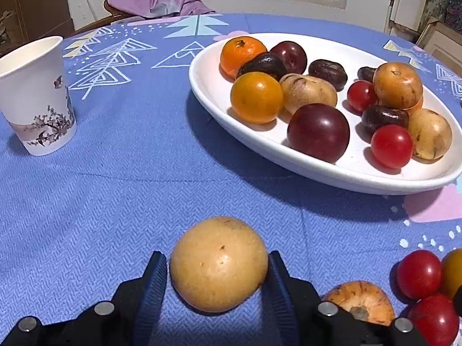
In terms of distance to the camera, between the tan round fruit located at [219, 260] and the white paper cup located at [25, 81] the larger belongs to the white paper cup.
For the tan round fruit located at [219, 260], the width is 4 cm.
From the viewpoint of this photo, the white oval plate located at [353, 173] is 12 cm away.
